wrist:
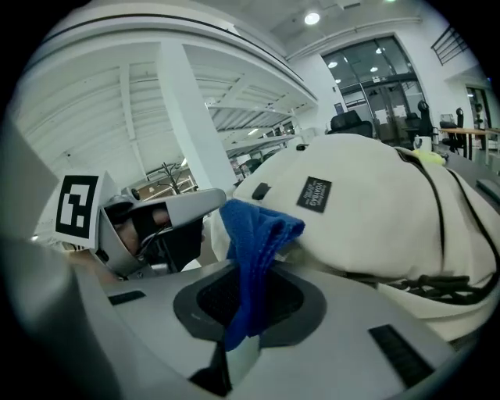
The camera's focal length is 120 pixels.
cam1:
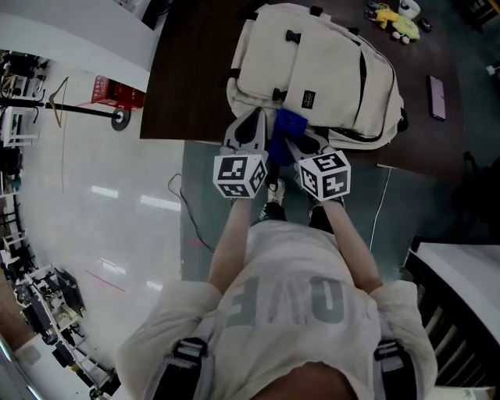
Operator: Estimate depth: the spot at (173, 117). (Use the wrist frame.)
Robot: 66.2cm
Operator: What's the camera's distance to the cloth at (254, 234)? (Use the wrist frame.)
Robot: 9.6cm
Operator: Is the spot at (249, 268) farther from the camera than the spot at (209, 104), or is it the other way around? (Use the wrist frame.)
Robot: the spot at (209, 104)
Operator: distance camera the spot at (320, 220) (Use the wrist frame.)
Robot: 10.7cm
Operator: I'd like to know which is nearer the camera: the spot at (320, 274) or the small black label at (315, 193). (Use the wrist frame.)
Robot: the spot at (320, 274)
